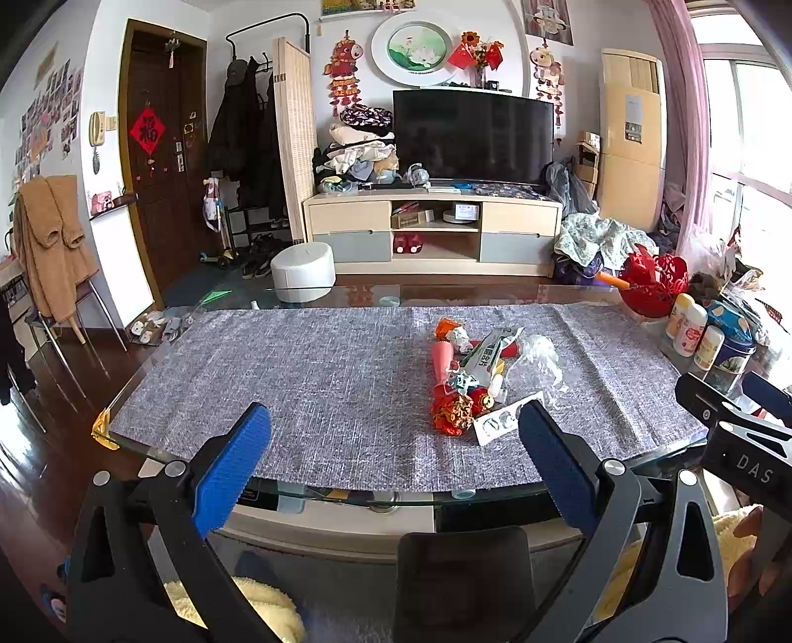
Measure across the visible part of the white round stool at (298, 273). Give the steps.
Real size ~ 30.9 cm
Edge pixels: (272, 277), (334, 268)
Size in pixels = sqrt((334 - 272)**2 + (277 - 268)**2) = 63 px
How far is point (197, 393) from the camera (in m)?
0.408
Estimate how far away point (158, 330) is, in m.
1.218
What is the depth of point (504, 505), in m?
0.405
